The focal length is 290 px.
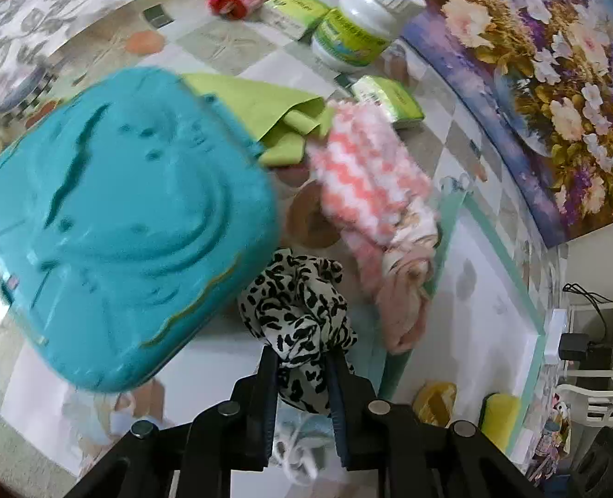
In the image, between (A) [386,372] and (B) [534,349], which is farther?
(B) [534,349]

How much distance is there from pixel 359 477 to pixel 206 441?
174 mm

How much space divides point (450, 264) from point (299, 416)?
18.5 centimetres

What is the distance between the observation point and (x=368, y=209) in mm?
157

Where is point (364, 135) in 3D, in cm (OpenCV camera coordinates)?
(3.4, -6.8, 15.8)

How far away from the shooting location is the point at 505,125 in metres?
0.33

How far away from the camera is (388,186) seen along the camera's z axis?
139 mm

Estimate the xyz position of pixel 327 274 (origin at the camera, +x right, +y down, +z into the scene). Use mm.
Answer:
(10, 12, 134)

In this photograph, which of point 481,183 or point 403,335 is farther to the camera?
point 481,183

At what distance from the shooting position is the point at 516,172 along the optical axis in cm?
37.2

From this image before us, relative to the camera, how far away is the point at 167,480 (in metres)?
0.05

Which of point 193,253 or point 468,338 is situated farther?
point 468,338

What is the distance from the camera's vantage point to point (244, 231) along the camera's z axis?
2.74 inches

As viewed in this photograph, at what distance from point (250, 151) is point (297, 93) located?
0.400ft

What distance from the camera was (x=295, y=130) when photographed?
17.6cm

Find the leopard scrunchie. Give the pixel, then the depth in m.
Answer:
(297, 311), 0.115 m

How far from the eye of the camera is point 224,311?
0.481 feet

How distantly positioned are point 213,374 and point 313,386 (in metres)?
0.06
